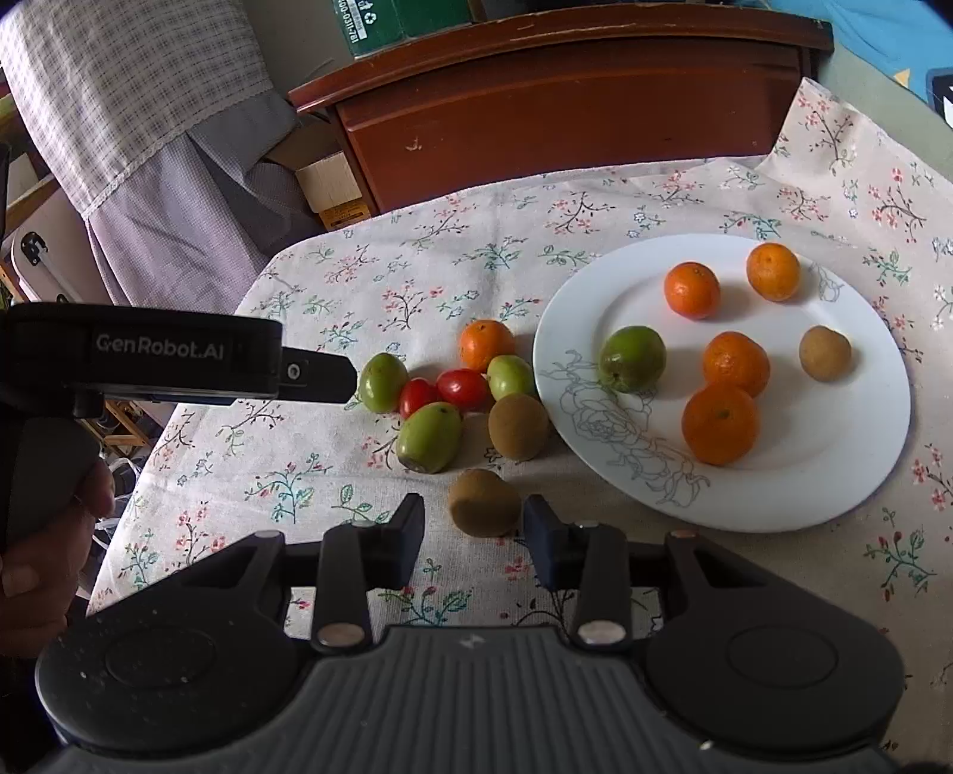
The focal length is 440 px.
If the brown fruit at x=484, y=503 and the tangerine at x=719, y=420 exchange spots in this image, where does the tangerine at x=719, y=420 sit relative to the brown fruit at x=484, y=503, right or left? left
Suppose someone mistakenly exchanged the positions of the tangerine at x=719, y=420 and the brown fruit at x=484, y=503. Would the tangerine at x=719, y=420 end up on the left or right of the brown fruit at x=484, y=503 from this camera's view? left
